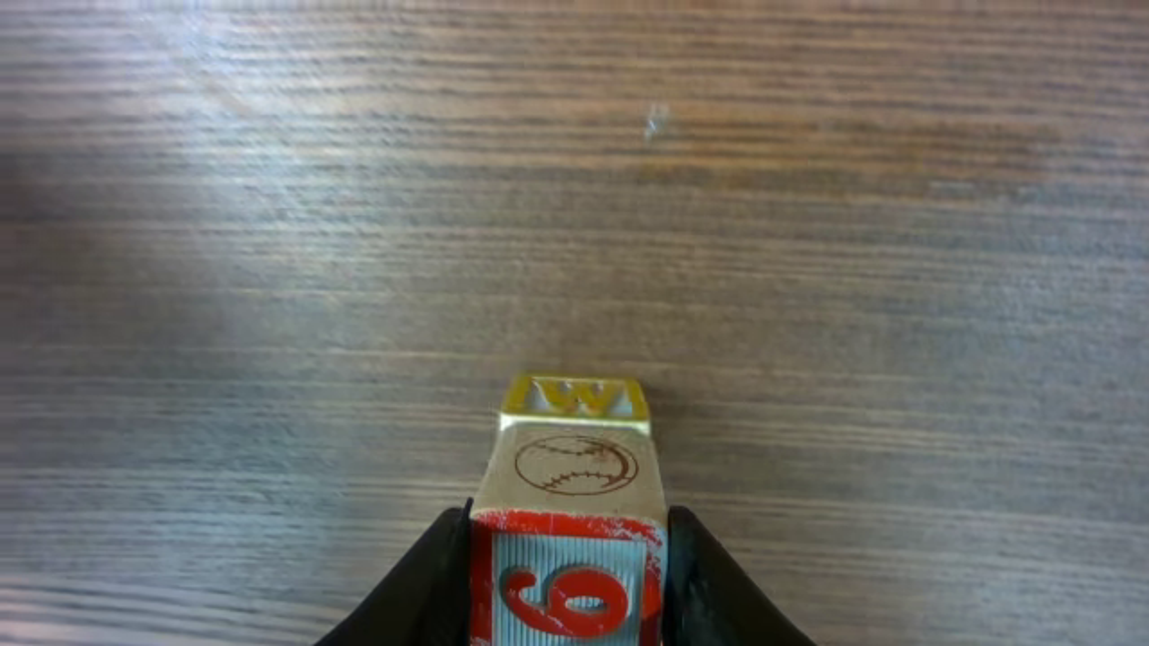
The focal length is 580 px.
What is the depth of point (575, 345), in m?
0.143
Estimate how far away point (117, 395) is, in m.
0.151
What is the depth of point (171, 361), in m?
0.149
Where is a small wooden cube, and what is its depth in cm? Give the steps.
Position in the image: (568, 510)
Edge pixels: (473, 510), (666, 510)
Span in pixels = 666 - 473 = 193 px
Physical span ~ 2.9 cm
Distance from the camera = focal length * physical span / span in pixels = 580 * 2.9 / 193 = 8.7 cm
